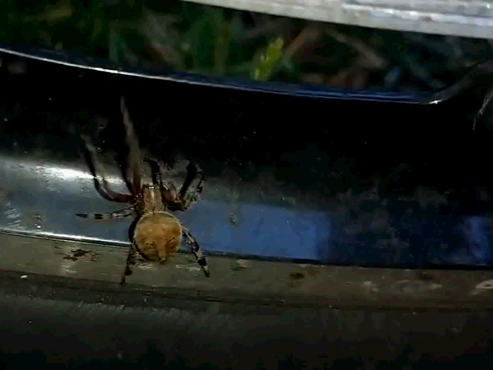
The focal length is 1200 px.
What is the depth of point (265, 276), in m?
0.256
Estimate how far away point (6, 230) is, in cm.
25.1
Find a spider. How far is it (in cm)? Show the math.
Location: (150, 205)
Opposite edges: (120, 99), (205, 276)
Apparent span = sqrt((205 - 120)^2 + (276 - 99)^2) = 196 px
True span ≈ 4.3 cm
Distance from the camera = focal length * true span / apparent span = 1200 * 4.3 / 196 = 26.3 cm
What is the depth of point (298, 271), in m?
0.256
